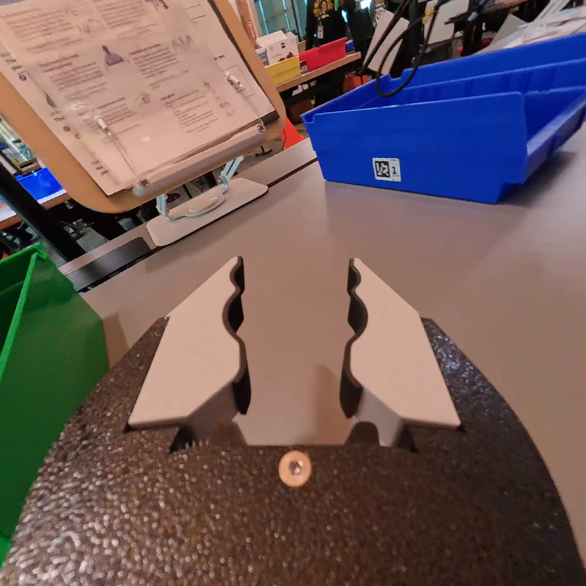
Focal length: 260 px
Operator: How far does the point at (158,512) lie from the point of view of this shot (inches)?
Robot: Its depth is about 1.8in.
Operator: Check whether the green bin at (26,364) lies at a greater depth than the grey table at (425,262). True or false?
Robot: False
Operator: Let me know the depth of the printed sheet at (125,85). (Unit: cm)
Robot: It's roughly 33.8cm from the lens.
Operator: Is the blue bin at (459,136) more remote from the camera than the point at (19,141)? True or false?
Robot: False
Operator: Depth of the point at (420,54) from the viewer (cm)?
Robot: About 35.2cm from the camera.
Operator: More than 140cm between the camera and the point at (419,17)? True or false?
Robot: True
